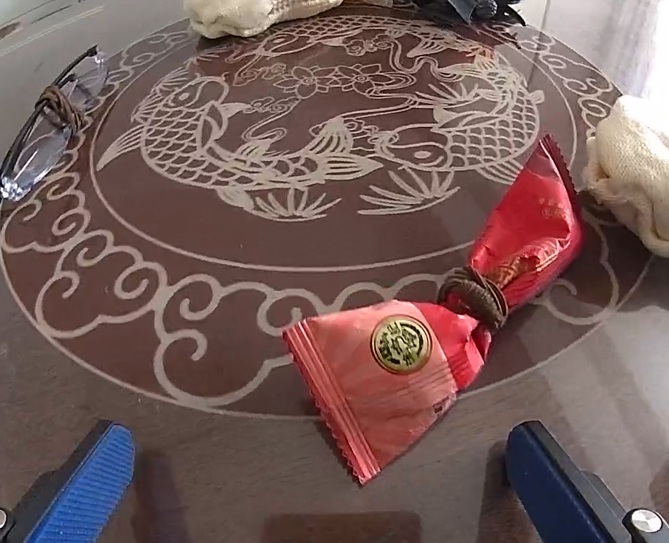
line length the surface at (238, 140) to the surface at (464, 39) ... 17.1 cm
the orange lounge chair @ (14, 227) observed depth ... Not in frame
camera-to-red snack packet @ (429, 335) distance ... 10.3 cm
